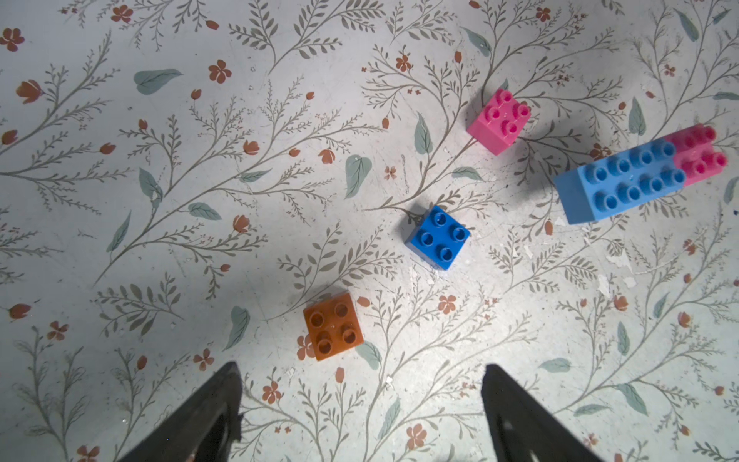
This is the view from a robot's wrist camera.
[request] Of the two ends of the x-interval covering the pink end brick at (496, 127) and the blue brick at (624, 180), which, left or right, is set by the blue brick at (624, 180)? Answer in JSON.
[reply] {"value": "right"}
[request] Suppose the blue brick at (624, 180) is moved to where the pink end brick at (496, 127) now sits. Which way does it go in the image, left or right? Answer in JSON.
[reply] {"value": "left"}
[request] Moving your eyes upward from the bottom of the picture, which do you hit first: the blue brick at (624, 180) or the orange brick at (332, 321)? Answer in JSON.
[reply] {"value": "the orange brick"}
